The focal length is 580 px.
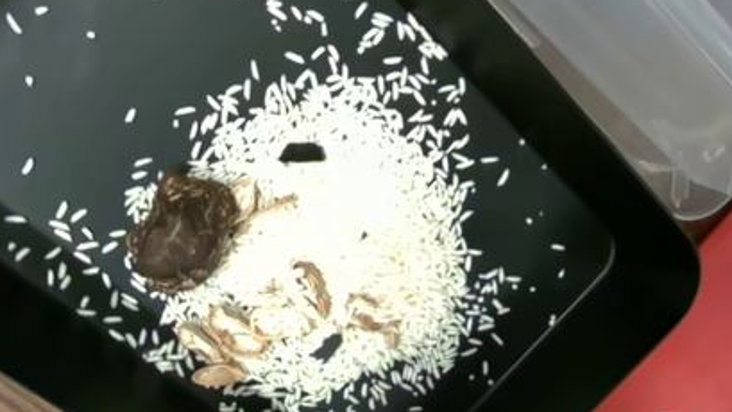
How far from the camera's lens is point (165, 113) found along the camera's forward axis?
0.677ft

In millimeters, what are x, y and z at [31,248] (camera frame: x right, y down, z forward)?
(-121, 15, 208)

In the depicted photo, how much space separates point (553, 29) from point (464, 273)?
0.100 meters

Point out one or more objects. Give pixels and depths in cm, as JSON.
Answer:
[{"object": "food leftovers", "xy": [314, 226], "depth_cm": 21.8}, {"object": "shallow black rectangular tray", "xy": [654, 260], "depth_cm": 23.1}]

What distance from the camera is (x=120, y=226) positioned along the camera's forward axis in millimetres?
211

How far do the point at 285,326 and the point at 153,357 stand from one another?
5.3 cm

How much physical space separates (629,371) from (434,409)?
82 mm

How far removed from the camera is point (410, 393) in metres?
0.246

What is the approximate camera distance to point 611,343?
9.06 inches

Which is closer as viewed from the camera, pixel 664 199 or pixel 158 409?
pixel 158 409

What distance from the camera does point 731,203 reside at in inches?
10.06

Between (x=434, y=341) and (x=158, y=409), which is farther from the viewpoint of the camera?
(x=434, y=341)

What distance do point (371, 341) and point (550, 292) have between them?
80mm

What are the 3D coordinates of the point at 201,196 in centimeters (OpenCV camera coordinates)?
(-5.6, -0.3, 19.8)

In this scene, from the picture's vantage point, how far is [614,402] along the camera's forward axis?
26.6 cm

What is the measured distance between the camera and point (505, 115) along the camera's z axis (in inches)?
8.92

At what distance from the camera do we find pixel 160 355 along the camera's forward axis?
0.734ft
